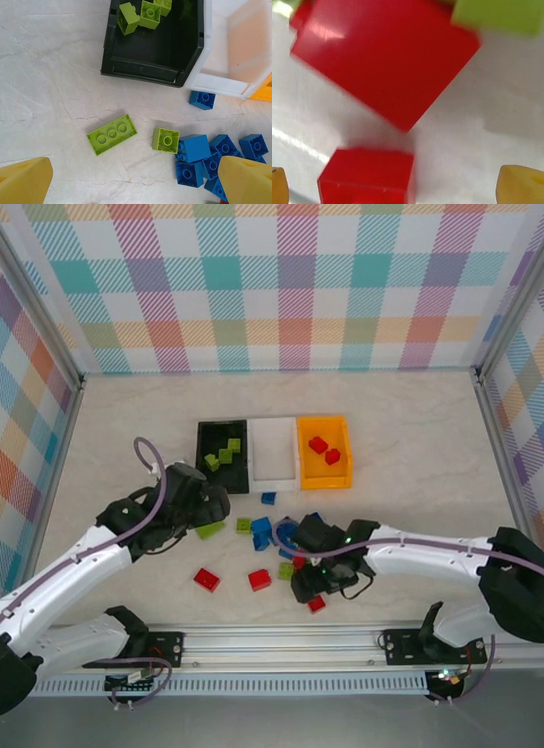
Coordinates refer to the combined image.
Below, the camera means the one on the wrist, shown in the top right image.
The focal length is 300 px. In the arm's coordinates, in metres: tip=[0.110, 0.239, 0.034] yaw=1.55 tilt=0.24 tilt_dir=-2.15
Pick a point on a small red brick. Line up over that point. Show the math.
Small red brick: pixel (367, 198)
Going straight down, the gripper lands at: (404, 134)
Gap right in the picture ≈ -0.010 m
Gap up in the picture ≈ -0.013 m
Picture right, in the arm's axes = (cos(yaw), sin(yaw)) = (cos(1.55), sin(1.55)) = (0.021, 1.000)
Picture up, in the arm's axes = (-sin(yaw), cos(yaw)) = (-1.000, 0.021)
Move = gap right × picture right + gap up × picture up = -0.010 × (0.021, 1.000) + (-0.013) × (-1.000, 0.021) = (0.013, -0.010) m
Target = tip + move = (0.110, 0.239) + (0.013, -0.010) = (0.123, 0.229) m
Distance to move = √(0.013² + (-0.010)²) = 0.016 m
Lined up before moving (within 0.02 m)? 0.016 < 0.02, so yes
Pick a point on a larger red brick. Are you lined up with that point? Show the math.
Larger red brick: pixel (382, 39)
Going straight down, the gripper lands at: (404, 134)
Gap right in the picture ≈ -0.001 m
Gap up in the picture ≈ 0.046 m
Picture right, in the arm's axes = (cos(yaw), sin(yaw)) = (cos(1.55), sin(1.55)) = (0.021, 1.000)
Picture up, in the arm's axes = (-sin(yaw), cos(yaw)) = (-1.000, 0.021)
Move = gap right × picture right + gap up × picture up = -0.001 × (0.021, 1.000) + 0.046 × (-1.000, 0.021) = (-0.046, 0.000) m
Target = tip + move = (0.110, 0.239) + (-0.046, 0.000) = (0.064, 0.239) m
Distance to move = √((-0.046)² + 0.000²) = 0.046 m
Lined up (within 0.02 m)? 0.046 ≥ 0.02, so no
